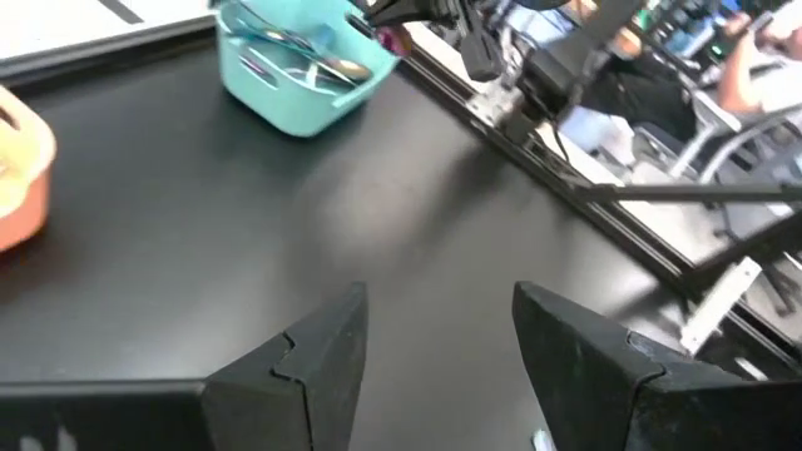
Operator: Do the fingers need to come up or go down in the wrist cam's view to aim at the teal bin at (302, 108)?
A) down B) up
Robot: B)
Operator: What's the distance to the teal bin from the camera position?
A) 671 mm B) 404 mm
Robot: B)
Operator: Before grasping the teal bin, should you move the gripper right?
A) No B) Yes
Robot: A)
